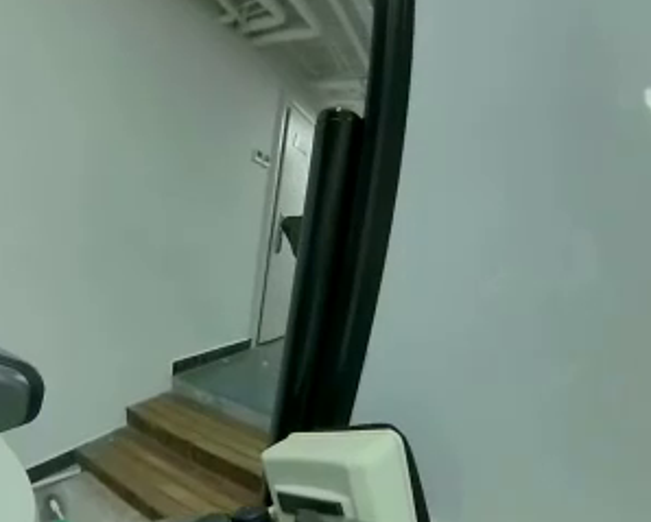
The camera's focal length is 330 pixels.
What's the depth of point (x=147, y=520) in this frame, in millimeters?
968
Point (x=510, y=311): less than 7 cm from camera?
no
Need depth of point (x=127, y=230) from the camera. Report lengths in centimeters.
151.0
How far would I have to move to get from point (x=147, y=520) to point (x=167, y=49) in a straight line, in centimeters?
237.5
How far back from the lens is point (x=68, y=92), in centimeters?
114.0
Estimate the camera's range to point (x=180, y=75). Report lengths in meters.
1.737
